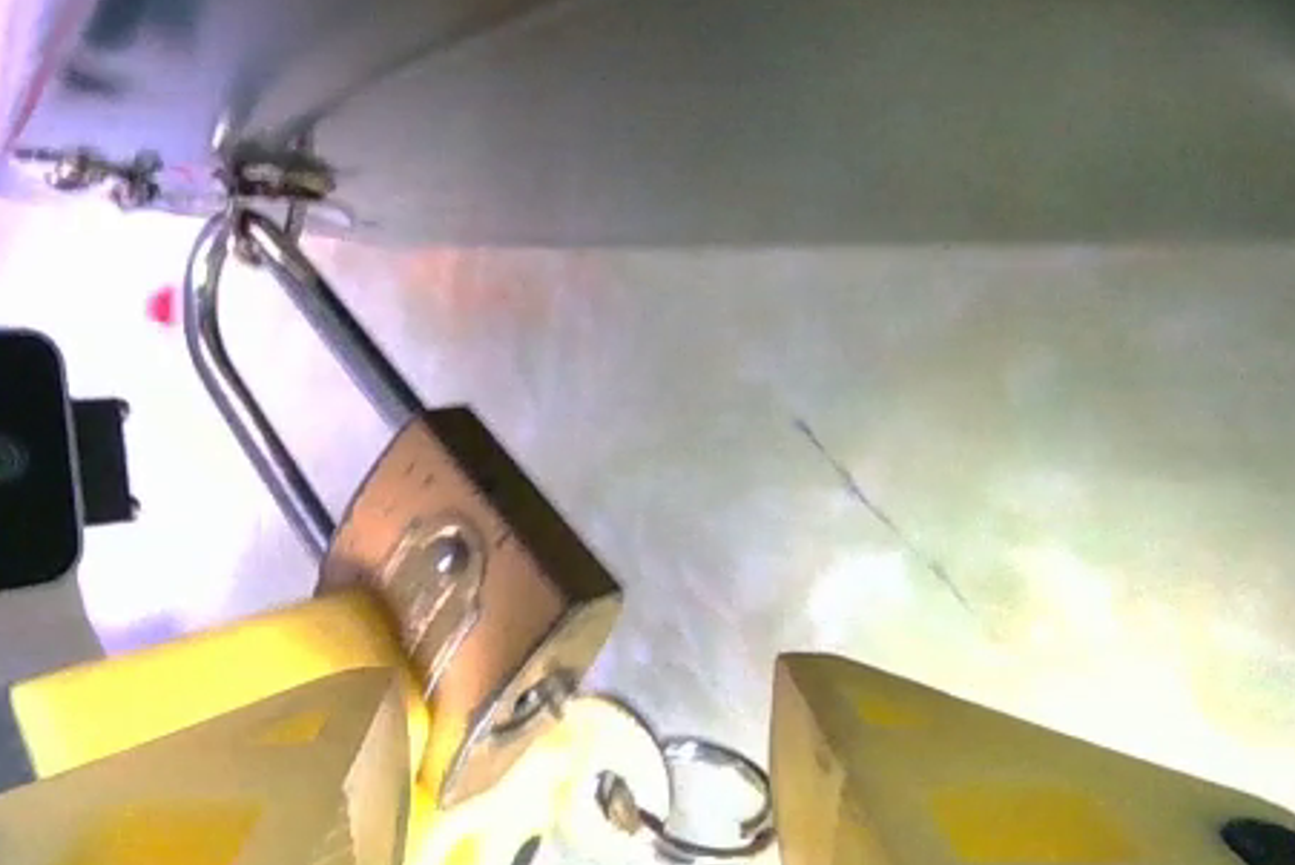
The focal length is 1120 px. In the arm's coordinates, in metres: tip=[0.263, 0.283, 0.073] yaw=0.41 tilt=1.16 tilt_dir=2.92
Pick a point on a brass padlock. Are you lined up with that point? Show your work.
Brass padlock: pixel (460, 579)
Going straight down, the gripper lands at: (1091, 636)
Error right in the picture ≈ -0.012 m
Error up in the picture ≈ 0.011 m
Picture right, in the arm's axes = (cos(yaw), sin(yaw)) = (cos(0.41), sin(0.41)) = (0.917, 0.399)
Picture up, in the arm's axes = (-sin(yaw), cos(yaw)) = (-0.399, 0.917)
Move = error right × picture right + error up × picture up = -0.012 × (0.917, 0.399) + 0.011 × (-0.399, 0.917) = (-0.015, 0.005) m
Target = tip + move = (0.263, 0.283) + (-0.015, 0.005) = (0.248, 0.288) m
Distance to move = √((-0.015)² + 0.005²) = 0.016 m
Lined up (within 0.02 m)? 0.016 < 0.02, so yes
